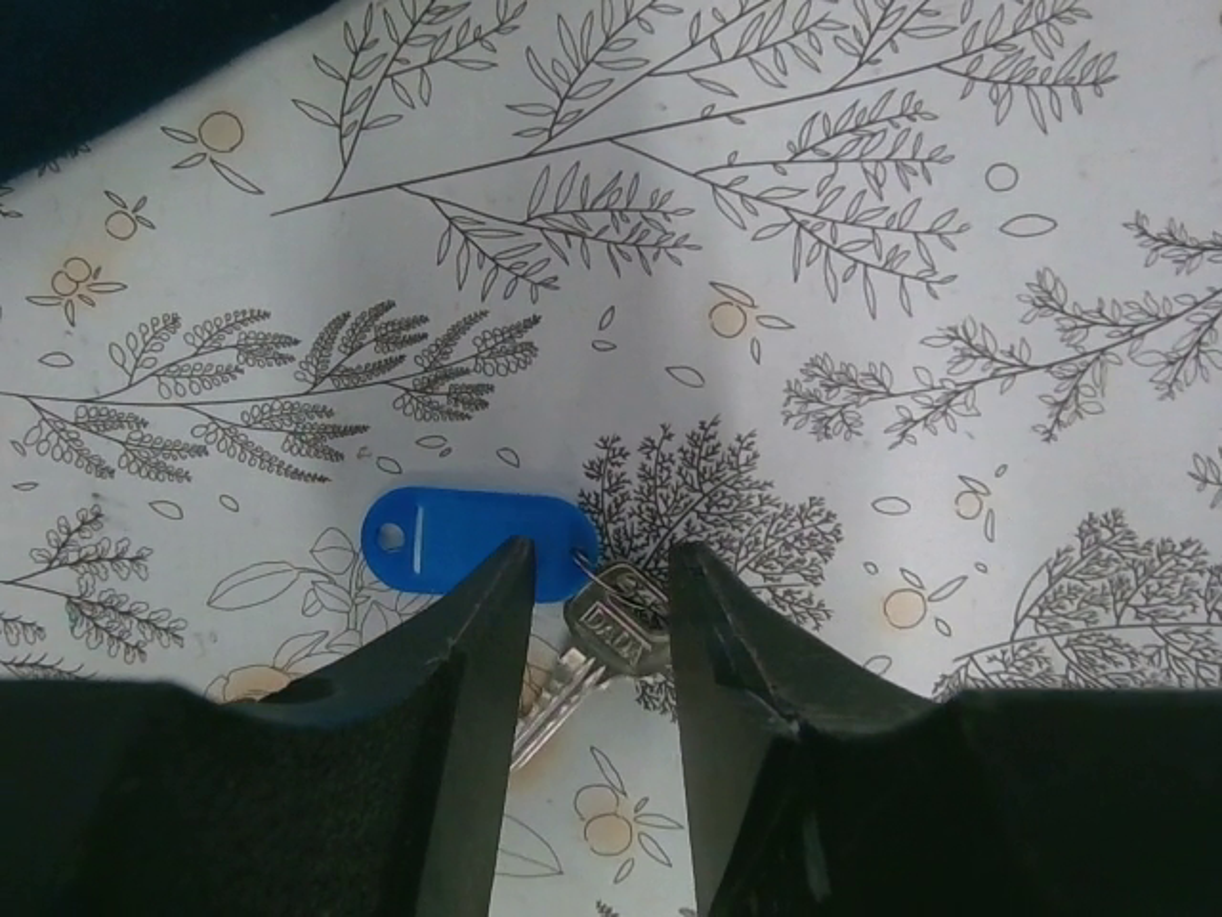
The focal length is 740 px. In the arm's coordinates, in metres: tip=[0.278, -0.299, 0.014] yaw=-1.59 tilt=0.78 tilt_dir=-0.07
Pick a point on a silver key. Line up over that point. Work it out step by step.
Silver key: pixel (617, 616)
Spot straight below the gripper: (596, 557)
Error right in the image ≈ 0.004 m
Error up in the image ≈ -0.013 m
Image right, in the arm's axes = (cos(yaw), sin(yaw)) = (cos(-1.59), sin(-1.59)) = (-0.019, -1.000)
Image up, in the arm's axes = (-sin(yaw), cos(yaw)) = (1.000, -0.019)
Move = error right * image right + error up * image up = 0.004 * (-0.019, -1.000) + (-0.013) * (1.000, -0.019) = (-0.013, -0.004) m
New position = tip + move = (0.278, -0.299) + (-0.013, -0.004) = (0.265, -0.303) m
Length of the move = sqrt((-0.013)^2 + (-0.004)^2) = 0.014 m
Lined up before the move (within 0.02 m)? 0.014 < 0.02, so yes
